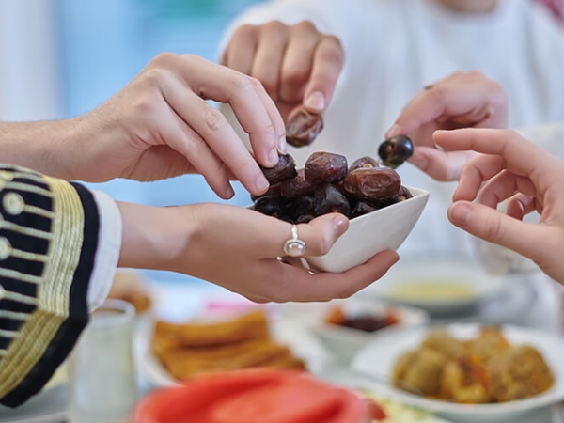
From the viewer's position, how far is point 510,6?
2.03 metres

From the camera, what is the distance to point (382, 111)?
1729 millimetres

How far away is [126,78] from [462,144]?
11.6 ft

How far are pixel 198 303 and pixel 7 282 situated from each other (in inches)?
40.3

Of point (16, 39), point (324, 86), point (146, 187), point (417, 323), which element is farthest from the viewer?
point (146, 187)

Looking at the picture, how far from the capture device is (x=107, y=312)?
995mm

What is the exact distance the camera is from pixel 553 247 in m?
0.57

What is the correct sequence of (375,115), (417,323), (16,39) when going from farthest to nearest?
(16,39), (375,115), (417,323)

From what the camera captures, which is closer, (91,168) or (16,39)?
(91,168)

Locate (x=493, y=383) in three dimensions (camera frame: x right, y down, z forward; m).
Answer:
(0.29, 0.24, 1.00)

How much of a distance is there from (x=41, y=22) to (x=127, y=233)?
10.9 ft

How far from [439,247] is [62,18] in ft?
8.91

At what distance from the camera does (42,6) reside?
3555 mm

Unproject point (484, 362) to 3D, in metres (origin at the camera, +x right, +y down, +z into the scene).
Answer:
(0.29, 0.22, 1.05)

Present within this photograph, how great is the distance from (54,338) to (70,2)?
367cm

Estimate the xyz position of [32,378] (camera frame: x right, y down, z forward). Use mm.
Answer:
(-191, 128, 545)

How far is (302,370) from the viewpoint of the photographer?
110 cm

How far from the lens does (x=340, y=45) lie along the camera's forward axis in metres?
1.10

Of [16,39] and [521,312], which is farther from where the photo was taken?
[16,39]

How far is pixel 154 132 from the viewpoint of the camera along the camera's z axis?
70cm

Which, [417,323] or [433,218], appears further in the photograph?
[433,218]

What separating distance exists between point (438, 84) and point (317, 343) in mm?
537

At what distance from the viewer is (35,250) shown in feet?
1.70
